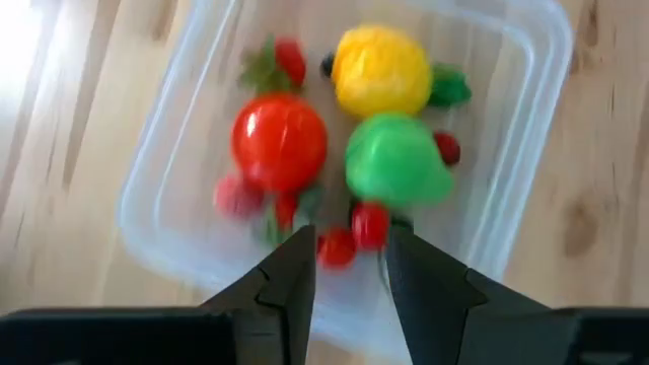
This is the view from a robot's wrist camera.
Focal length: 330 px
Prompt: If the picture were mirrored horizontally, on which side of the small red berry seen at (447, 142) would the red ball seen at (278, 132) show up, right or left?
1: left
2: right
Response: 2: right

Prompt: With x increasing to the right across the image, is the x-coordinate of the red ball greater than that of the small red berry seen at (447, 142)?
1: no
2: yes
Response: 1: no

